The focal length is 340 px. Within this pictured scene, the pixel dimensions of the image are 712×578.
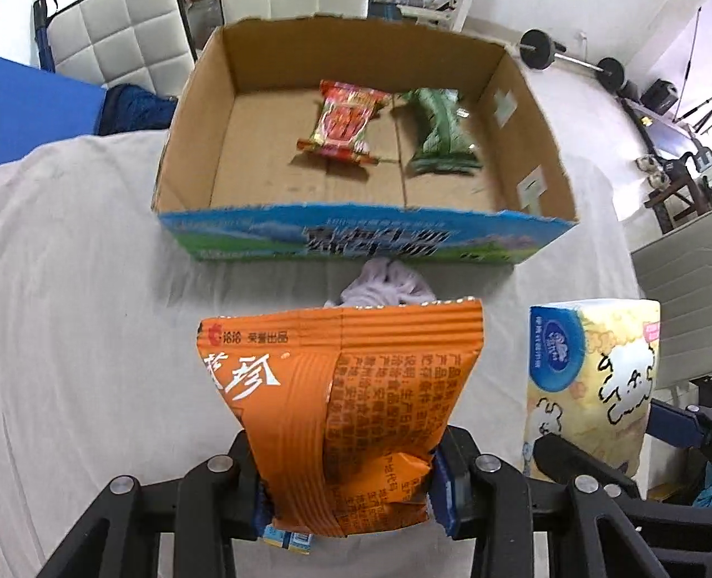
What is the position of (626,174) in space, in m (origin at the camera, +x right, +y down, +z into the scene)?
(1.550, -0.680, 1.419)

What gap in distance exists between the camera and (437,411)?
0.074m

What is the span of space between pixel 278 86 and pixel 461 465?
1.444ft

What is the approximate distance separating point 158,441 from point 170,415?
2.8 cm

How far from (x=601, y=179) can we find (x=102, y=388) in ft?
2.205

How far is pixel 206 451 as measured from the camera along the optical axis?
244 mm

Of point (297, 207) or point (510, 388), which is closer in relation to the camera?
point (297, 207)

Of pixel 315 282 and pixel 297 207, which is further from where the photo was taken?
pixel 315 282

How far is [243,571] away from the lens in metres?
0.210

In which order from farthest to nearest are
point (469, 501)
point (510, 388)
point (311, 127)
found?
point (311, 127), point (510, 388), point (469, 501)

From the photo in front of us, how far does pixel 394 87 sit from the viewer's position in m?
0.395

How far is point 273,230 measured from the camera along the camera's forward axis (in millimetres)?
251

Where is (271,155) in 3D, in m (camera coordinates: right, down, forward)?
(-0.087, -0.140, 0.329)

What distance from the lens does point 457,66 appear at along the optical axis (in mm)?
355

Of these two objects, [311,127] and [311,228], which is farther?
[311,127]

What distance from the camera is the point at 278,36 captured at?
308 millimetres

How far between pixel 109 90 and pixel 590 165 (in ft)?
3.433

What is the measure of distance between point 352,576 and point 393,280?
27.1 cm

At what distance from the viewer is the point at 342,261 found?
0.308 metres

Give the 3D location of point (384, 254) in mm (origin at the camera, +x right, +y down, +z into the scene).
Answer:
(25, -31, 307)

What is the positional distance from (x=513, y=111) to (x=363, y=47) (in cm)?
19.0

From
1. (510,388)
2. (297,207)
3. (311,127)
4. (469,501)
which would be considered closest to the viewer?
(469,501)

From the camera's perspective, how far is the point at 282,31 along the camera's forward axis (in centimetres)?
30.1
